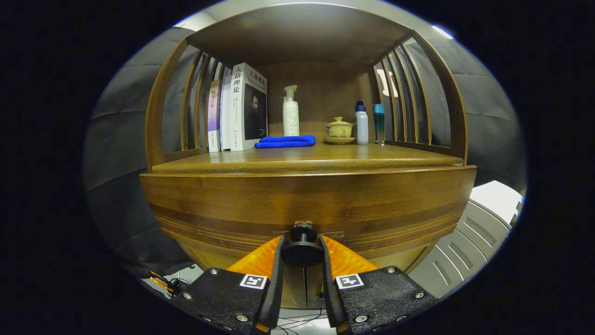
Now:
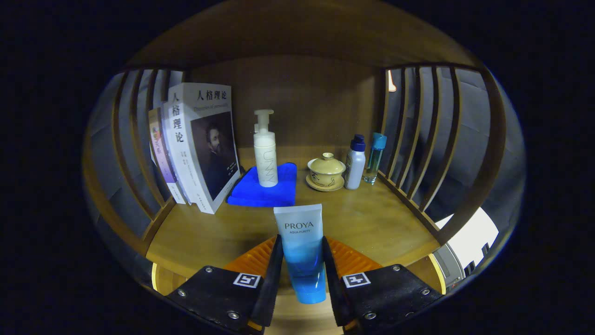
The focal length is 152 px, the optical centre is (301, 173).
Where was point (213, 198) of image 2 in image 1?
[245, 138]
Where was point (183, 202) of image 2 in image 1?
[216, 147]
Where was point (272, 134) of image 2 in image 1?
[296, 102]
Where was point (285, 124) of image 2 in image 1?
[305, 106]
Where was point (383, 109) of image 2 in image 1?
[379, 96]
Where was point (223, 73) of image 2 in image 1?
[260, 73]
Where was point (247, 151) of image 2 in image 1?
[275, 126]
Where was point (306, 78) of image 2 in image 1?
[318, 76]
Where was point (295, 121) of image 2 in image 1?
[313, 104]
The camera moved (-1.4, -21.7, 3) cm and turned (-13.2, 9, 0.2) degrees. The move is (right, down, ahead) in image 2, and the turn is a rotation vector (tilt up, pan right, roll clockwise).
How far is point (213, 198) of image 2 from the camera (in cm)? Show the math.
Same point in image 1: (245, 138)
Lens distortion: too large to triangulate
Depth ≈ 24.6 cm
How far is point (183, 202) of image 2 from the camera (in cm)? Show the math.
Same point in image 1: (216, 147)
Lens distortion: too large to triangulate
Depth ≈ 24.9 cm
